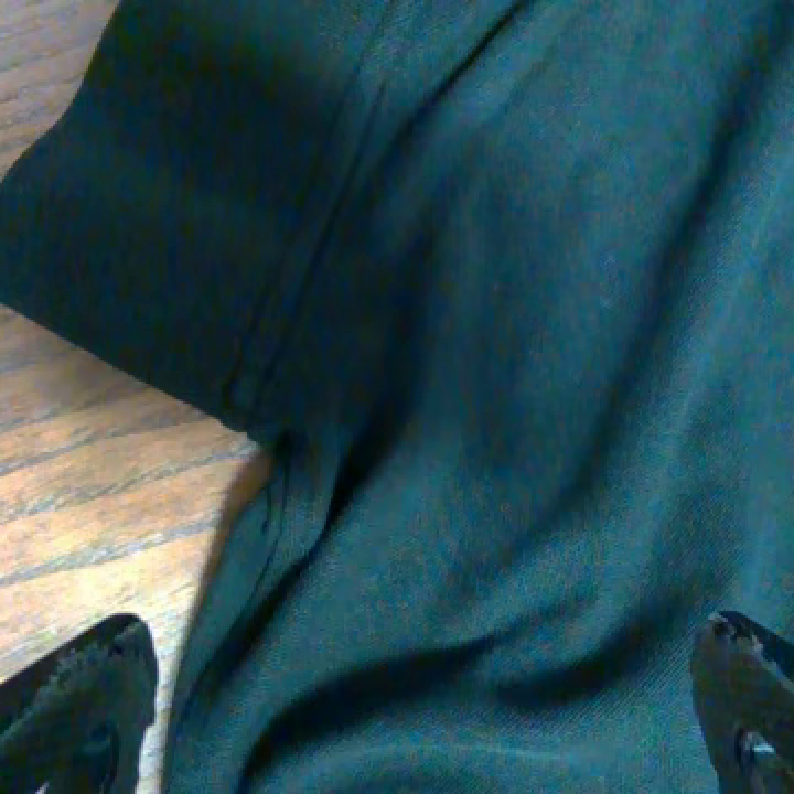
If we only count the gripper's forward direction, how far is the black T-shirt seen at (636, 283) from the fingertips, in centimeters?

about 10.9 cm

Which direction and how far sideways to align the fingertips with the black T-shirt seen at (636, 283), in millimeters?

right: 54 mm

